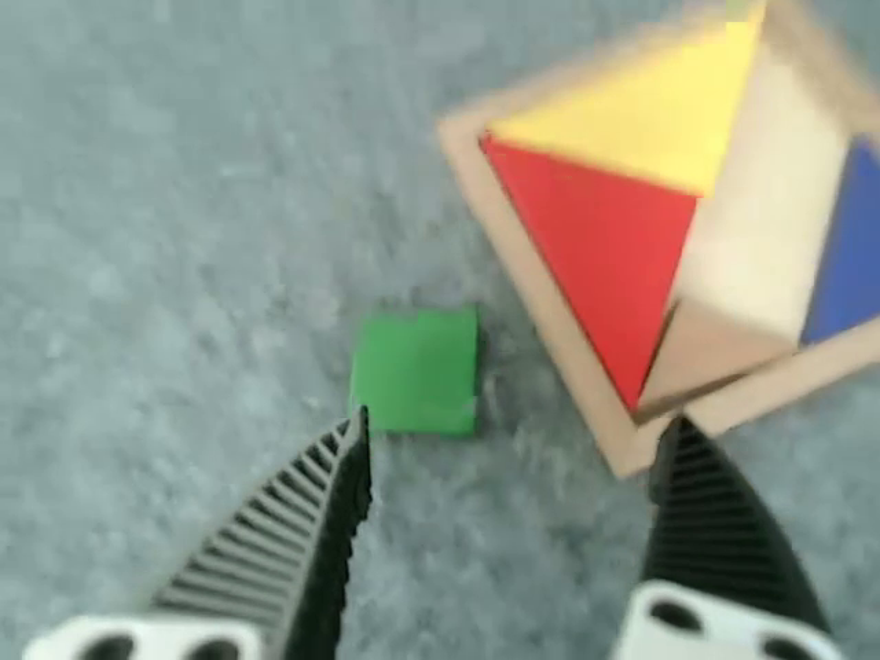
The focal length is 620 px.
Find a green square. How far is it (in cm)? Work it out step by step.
Position in the image: (417, 373)
Edge pixels: (351, 365), (481, 371)
Size in the image = sqrt((481 - 351)**2 + (371 - 365)**2) = 130 px
Real size ~ 3.4 cm
Depth = focal length * real size / size in the image = 620 * 3.4 / 130 = 16.2 cm
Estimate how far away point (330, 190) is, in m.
0.18
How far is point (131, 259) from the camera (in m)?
0.18
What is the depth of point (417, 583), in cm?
16.6
